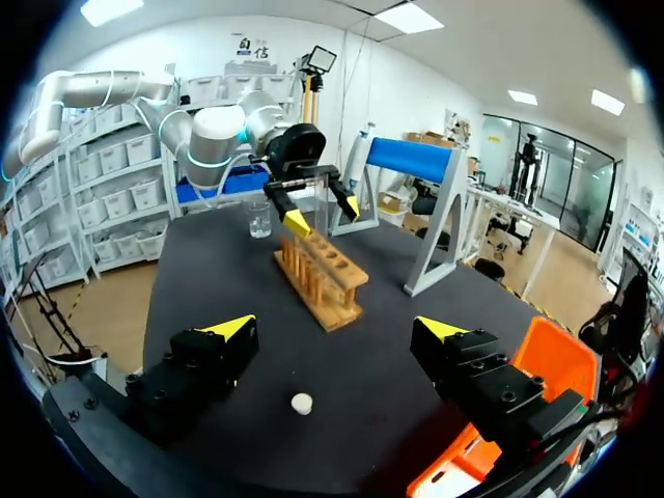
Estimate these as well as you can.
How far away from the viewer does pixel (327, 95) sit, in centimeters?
It's roughly 228.7 centimeters from the lens.

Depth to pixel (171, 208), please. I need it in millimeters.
About 1506 millimeters from the camera.

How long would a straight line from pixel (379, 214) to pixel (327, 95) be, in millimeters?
Around 1627 millimeters.

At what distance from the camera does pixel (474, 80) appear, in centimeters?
Around 267.3 centimeters.

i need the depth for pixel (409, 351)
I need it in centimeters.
Estimated at 27.5 centimeters.

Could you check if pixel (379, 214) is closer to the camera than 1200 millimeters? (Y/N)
N

